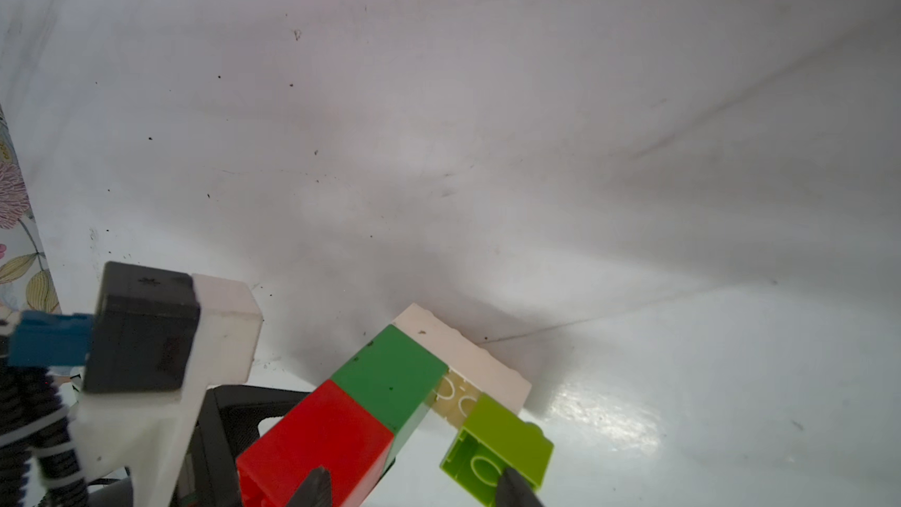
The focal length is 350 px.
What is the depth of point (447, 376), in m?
0.152
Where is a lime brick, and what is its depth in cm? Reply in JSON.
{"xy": [505, 441], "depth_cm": 13.2}
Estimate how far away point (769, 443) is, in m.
0.121
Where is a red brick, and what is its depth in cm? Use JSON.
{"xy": [316, 446], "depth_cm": 12.6}
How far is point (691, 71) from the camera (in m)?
0.107
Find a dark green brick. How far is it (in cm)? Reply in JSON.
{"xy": [387, 373], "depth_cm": 14.6}
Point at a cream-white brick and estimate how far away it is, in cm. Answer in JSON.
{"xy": [463, 349], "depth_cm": 16.1}
